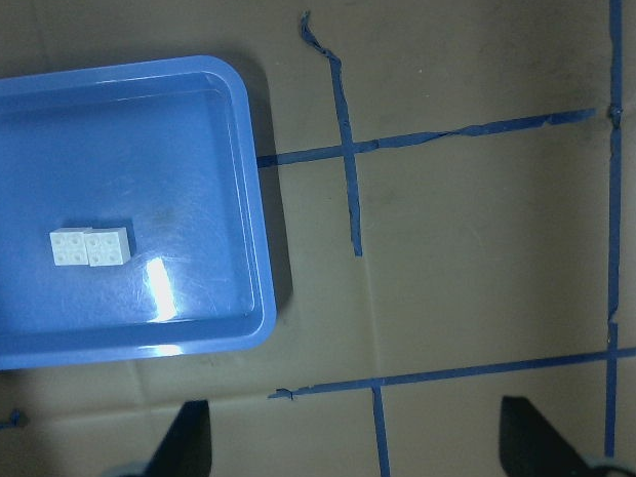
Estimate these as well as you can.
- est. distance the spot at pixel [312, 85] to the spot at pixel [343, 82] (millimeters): 27
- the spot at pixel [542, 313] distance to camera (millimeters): 469
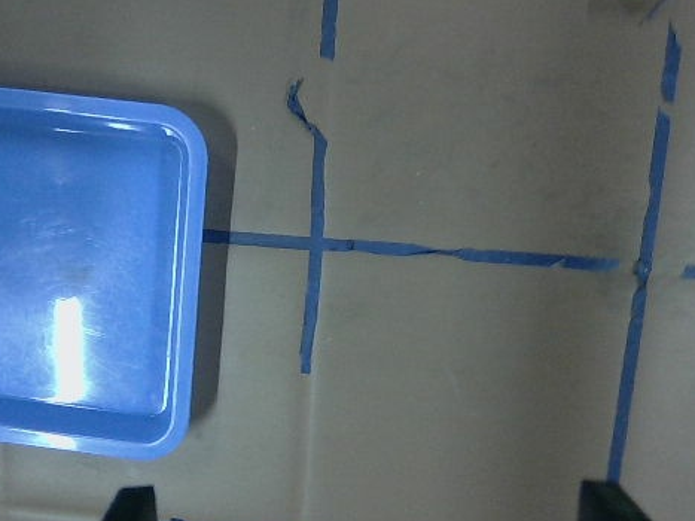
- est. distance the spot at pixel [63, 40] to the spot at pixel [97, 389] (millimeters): 270
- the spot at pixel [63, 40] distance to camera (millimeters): 502
